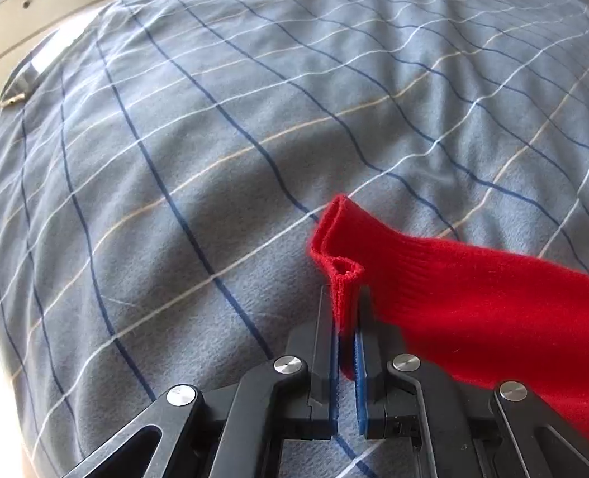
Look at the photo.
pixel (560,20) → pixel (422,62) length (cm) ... 37.6
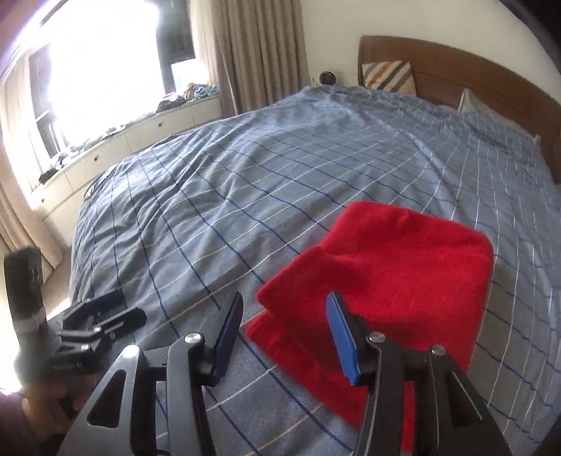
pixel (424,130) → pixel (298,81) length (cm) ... 173.4
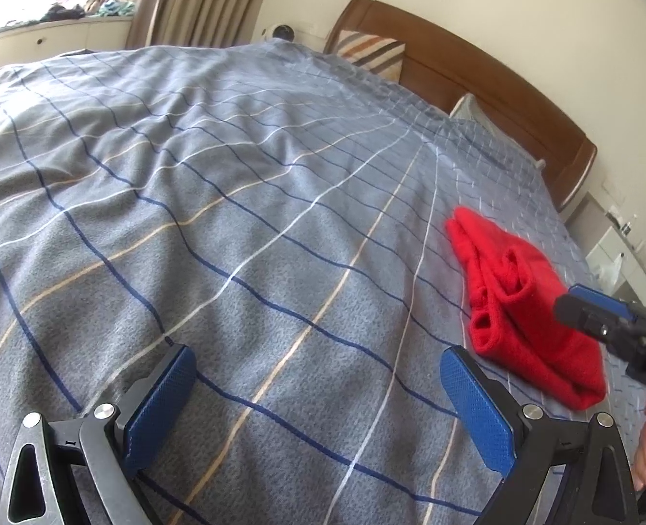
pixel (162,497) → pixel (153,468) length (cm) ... 1.1
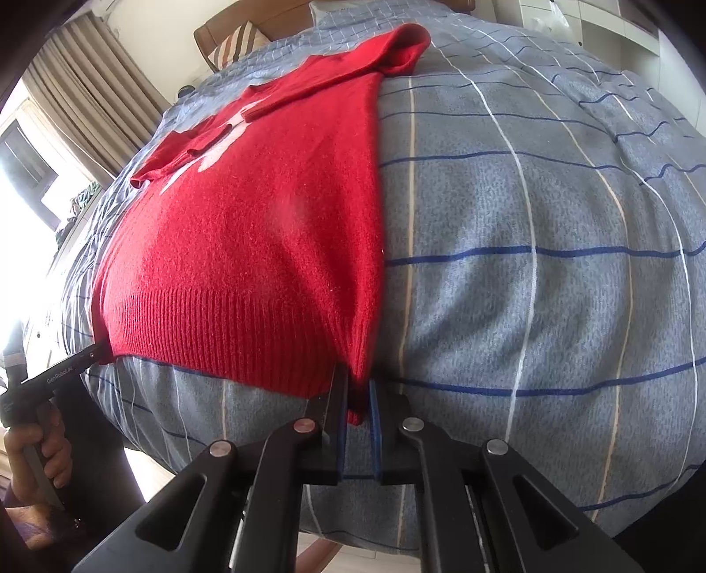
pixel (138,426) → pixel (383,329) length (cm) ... 23.6
